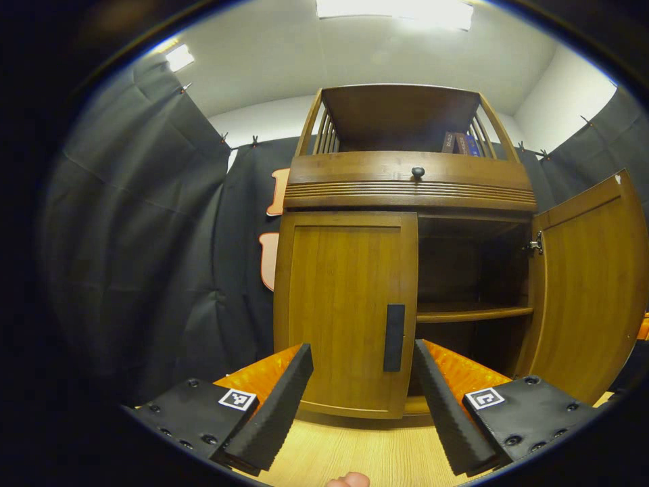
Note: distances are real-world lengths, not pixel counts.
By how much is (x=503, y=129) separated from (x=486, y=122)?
45.7cm

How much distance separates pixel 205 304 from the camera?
2.880 feet

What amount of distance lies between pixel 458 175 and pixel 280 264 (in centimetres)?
41.6

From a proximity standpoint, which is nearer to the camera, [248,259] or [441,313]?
[441,313]

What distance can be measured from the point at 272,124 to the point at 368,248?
7.390ft

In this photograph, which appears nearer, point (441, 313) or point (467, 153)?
point (441, 313)

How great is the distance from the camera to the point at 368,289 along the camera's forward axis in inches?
14.58

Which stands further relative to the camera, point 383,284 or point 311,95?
point 311,95

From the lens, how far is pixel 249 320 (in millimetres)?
995

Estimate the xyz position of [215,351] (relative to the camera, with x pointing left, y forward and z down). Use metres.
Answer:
(0.551, 0.826, 0.572)

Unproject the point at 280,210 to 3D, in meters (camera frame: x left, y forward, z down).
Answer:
(0.211, 0.992, -0.177)

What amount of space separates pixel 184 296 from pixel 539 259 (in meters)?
1.19

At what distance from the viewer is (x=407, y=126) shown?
70.9 cm

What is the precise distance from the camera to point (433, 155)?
1.269 feet

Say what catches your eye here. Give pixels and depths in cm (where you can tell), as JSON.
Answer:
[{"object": "wooden shoe cabinet", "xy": [409, 183], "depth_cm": 38.5}, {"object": "light wooden table", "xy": [359, 452]}, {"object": "black vertical handle", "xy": [394, 336], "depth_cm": 30.8}]

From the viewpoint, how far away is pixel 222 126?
2.15 m

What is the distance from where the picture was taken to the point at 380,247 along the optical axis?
381mm

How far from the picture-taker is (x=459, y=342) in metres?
0.57
